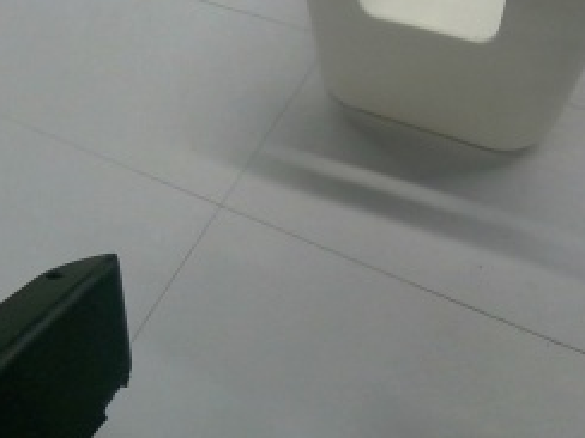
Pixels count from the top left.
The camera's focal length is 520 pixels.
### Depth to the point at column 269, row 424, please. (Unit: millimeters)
156mm

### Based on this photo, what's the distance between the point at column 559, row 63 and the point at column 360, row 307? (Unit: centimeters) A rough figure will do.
9cm

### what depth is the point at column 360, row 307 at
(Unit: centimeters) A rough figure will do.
17cm

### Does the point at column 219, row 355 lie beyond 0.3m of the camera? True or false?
false

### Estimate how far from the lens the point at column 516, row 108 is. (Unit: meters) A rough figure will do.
0.16m

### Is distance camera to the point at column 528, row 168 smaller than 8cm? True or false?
false

